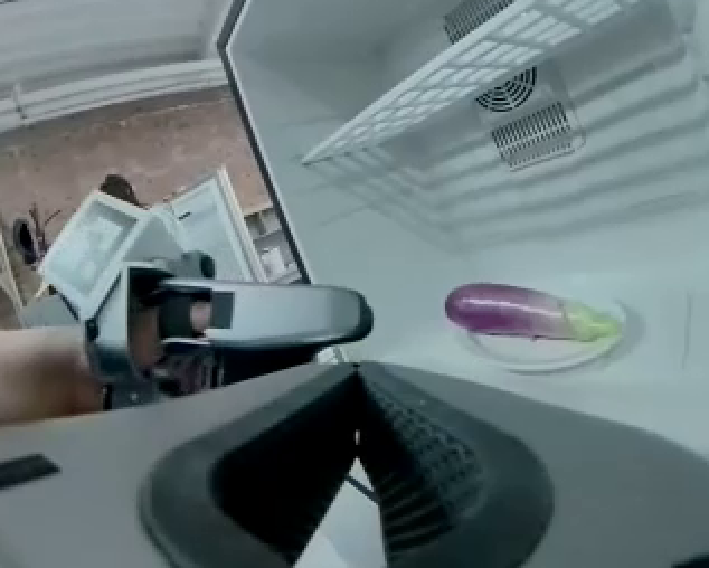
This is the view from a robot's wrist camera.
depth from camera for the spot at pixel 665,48 0.180m.
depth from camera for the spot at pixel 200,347 0.176m.
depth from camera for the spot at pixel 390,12 0.322m.
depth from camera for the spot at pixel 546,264 0.390m.
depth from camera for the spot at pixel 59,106 1.914m.
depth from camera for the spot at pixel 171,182 2.704m.
